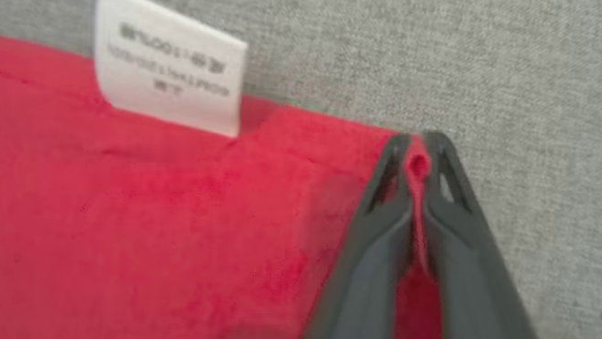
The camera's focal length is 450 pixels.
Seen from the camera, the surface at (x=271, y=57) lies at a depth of 0.11 meters.
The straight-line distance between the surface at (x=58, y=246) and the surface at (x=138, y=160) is 0.02 meters.
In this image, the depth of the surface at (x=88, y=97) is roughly 0.11 meters.
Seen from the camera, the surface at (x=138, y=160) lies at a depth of 0.11 meters.
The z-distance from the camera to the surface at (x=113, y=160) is 0.11 meters.
